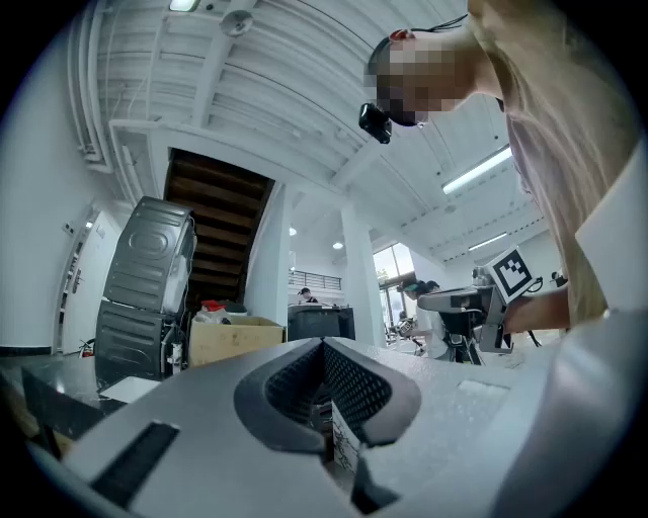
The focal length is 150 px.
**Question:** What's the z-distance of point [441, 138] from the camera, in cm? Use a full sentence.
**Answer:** Point [441, 138] has a depth from the camera of 128.0 centimetres.

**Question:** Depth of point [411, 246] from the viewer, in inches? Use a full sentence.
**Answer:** Point [411, 246] sits 126.5 inches from the camera.

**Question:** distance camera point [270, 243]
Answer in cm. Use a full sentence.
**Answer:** Looking through the camera, point [270, 243] is about 165.7 centimetres away.

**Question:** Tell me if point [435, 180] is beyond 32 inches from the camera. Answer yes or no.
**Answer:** Yes

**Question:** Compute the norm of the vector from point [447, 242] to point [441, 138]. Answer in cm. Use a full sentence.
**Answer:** distance from point [447, 242] to point [441, 138] is roughly 325.0 centimetres

